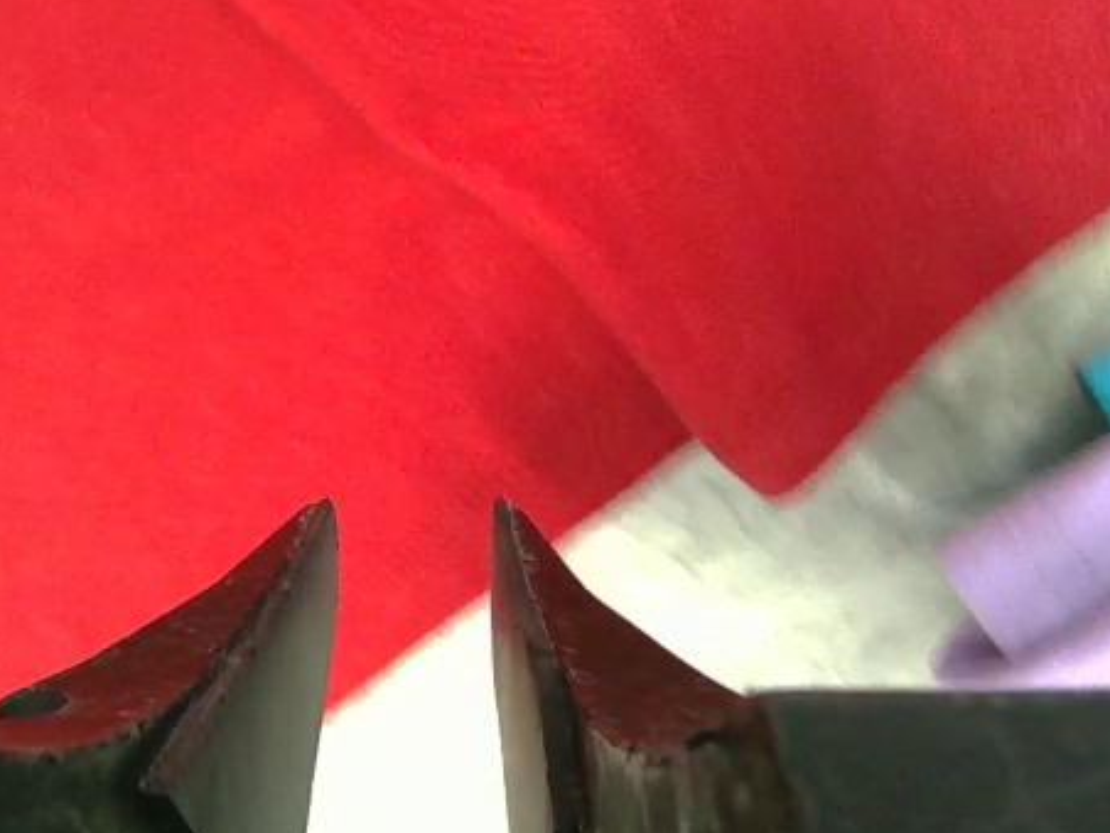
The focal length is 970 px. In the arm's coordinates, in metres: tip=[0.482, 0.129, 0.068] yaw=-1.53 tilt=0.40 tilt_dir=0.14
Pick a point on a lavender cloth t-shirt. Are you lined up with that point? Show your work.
Lavender cloth t-shirt: at (1089, 536)
Going straight down, the gripper lands at: (429, 396)
Gap right in the picture ~ 0.110 m
Gap up in the picture ~ -0.006 m
Picture right, in the arm's axes = (cos(yaw), sin(yaw)) = (cos(-1.53), sin(-1.53)) = (0.041, -0.999)
Picture up, in the arm's axes = (-sin(yaw), cos(yaw)) = (0.999, 0.041)
Move = gap right * picture right + gap up * picture up = 0.110 * (0.041, -0.999) + (-0.006) * (0.999, 0.041) = (-0.001, -0.110) m
Goal = tip + move = (0.482, 0.129) + (-0.001, -0.110) = (0.481, 0.019) m
Length of the move = sqrt((-0.001)**2 + (-0.110)**2) = 0.110 m
Lined up (within 0.02 m)? 0.110 >= 0.02, so no
